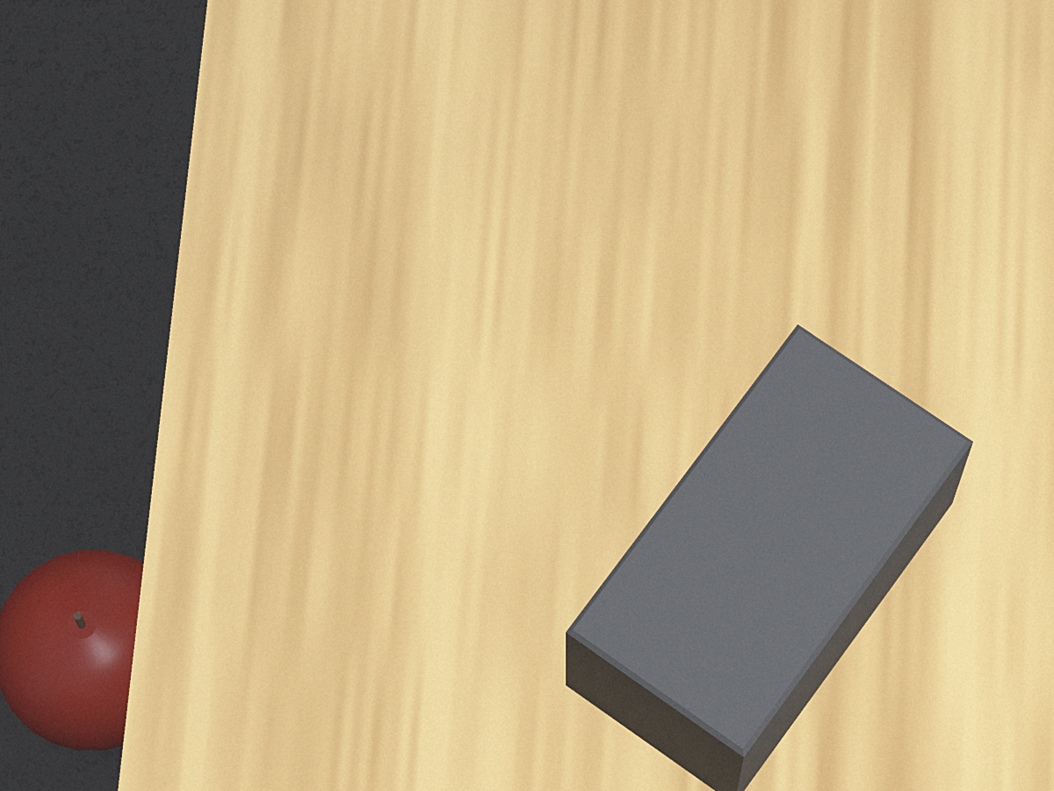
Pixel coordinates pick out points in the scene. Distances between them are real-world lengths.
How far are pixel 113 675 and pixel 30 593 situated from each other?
38mm

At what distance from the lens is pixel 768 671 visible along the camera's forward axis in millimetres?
544

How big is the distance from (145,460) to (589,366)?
58.9 cm

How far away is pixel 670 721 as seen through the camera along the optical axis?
0.551m

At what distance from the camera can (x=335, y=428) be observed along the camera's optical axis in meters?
0.593

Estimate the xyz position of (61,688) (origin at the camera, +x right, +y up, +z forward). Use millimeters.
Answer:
(-144, -90, 1088)

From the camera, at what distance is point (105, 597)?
1094mm

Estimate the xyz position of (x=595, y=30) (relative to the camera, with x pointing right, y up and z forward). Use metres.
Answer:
(0.012, 0.064, 0.618)

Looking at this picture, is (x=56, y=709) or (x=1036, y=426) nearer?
(x=1036, y=426)

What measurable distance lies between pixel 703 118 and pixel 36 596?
1.741ft

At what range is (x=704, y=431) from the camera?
59.2cm

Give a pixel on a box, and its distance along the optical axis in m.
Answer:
[764,562], 0.550 m

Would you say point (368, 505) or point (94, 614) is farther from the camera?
point (94, 614)

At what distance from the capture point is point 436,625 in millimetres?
582

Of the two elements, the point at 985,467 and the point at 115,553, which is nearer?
the point at 985,467

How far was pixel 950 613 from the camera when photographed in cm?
58.1

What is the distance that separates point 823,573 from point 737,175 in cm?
8.9

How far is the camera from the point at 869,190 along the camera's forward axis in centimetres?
60.7
